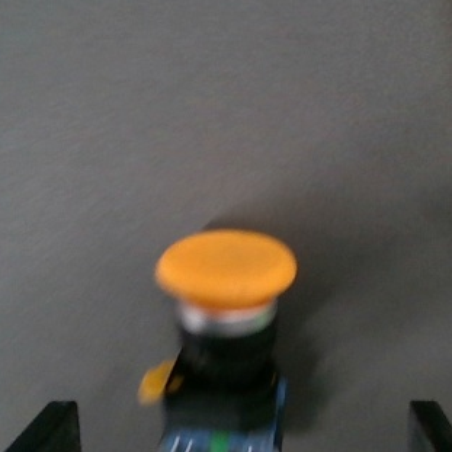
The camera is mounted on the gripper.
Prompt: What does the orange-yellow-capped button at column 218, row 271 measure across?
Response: approx. 0.038 metres

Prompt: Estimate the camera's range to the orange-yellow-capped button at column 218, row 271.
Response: approx. 0.150 metres

